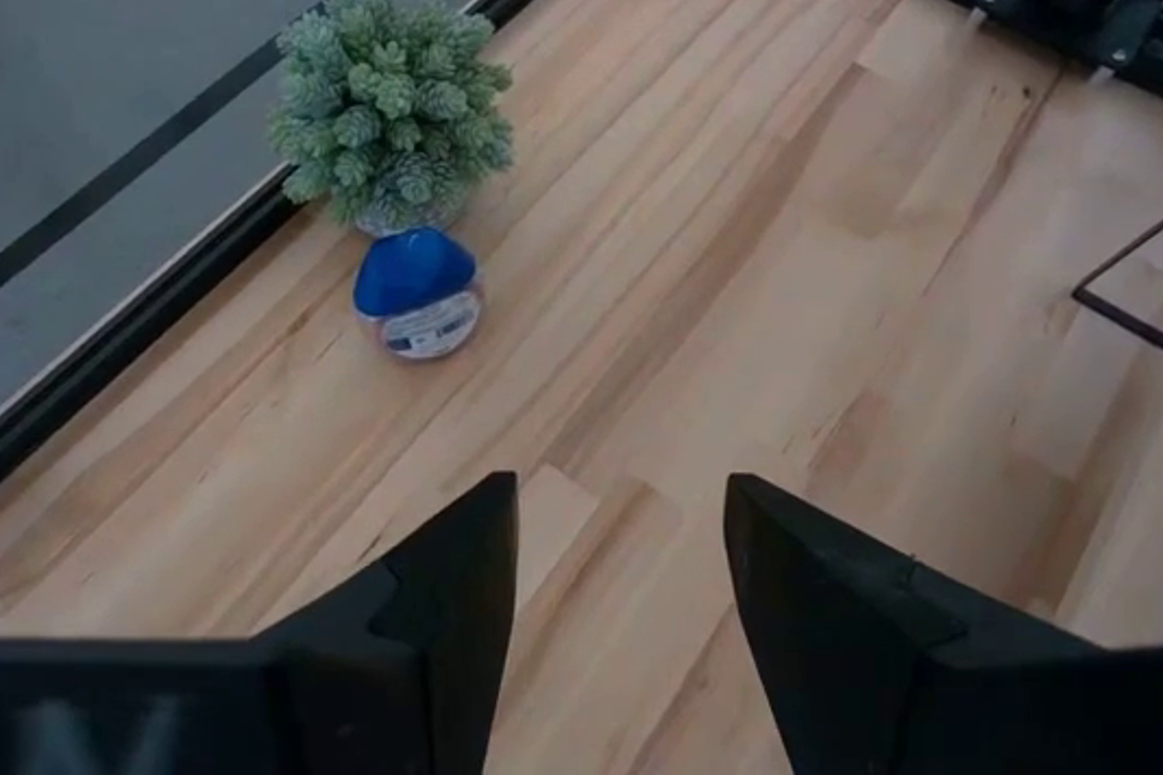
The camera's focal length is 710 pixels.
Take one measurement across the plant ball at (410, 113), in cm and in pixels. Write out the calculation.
Actual size: about 13.6 cm
Edges: (273, 113), (502, 113)
Size in the image = 502 - 273 = 229 px
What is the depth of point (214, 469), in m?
0.425
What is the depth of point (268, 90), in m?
1.681
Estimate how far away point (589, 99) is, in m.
0.548
